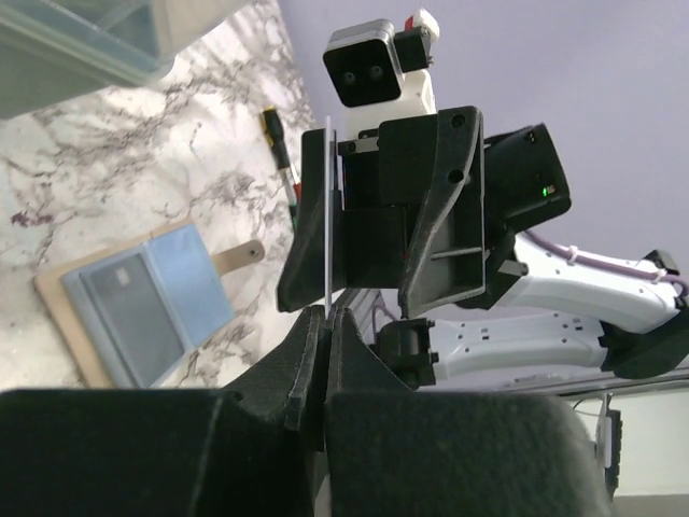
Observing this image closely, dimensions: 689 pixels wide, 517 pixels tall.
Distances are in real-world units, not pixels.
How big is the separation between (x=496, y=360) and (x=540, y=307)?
0.380 ft

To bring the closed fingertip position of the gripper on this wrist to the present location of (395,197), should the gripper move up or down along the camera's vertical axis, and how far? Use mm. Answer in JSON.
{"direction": "up", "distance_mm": 57}

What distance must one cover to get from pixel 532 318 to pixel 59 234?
477mm

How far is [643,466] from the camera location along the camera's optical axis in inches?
90.68

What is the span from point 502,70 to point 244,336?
23.60 inches

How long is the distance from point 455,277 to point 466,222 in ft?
0.10

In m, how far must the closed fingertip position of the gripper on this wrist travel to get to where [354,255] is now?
0.12

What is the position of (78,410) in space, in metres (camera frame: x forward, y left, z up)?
(0.033, 0.021, -0.011)

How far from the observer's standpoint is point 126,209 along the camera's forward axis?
0.32 metres

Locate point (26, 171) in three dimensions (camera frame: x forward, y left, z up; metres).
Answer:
(0.258, 0.199, 0.057)

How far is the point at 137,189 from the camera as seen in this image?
339 millimetres

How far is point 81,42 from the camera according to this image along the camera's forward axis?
0.18m

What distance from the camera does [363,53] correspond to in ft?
0.80

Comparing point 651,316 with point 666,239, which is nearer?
point 651,316

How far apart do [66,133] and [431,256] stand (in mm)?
267

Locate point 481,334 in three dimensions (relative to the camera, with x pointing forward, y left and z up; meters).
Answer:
(0.509, -0.161, -0.085)

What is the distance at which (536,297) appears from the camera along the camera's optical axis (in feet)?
1.27

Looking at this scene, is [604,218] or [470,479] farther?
[604,218]

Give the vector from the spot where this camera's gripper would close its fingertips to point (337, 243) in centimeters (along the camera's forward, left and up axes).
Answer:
(10.9, 0.0, 3.1)

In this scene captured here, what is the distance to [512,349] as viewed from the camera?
487 millimetres

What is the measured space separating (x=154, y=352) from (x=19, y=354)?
82 millimetres

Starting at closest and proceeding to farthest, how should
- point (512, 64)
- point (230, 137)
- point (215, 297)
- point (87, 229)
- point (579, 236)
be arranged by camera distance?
1. point (87, 229)
2. point (215, 297)
3. point (230, 137)
4. point (512, 64)
5. point (579, 236)

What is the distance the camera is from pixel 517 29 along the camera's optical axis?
26.51 inches

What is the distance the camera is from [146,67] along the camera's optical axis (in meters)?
0.21

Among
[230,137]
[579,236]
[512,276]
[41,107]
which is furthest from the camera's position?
[579,236]

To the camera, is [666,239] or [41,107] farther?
[666,239]

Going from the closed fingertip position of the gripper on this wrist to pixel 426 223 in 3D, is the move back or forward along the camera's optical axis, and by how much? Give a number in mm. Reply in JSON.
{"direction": "forward", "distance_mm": 51}
